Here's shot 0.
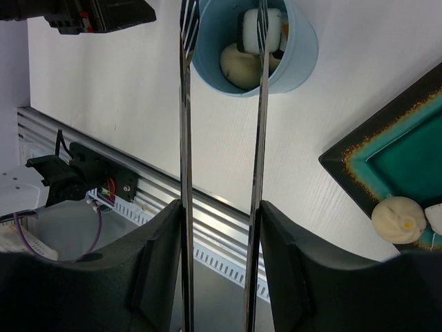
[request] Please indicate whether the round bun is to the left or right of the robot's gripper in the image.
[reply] right
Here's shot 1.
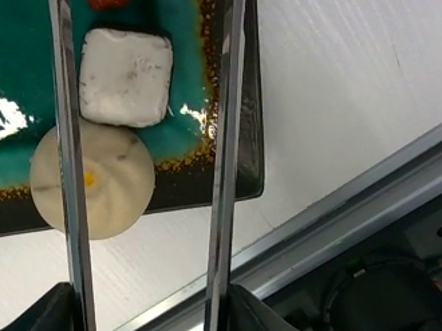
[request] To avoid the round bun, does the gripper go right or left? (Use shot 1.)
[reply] right
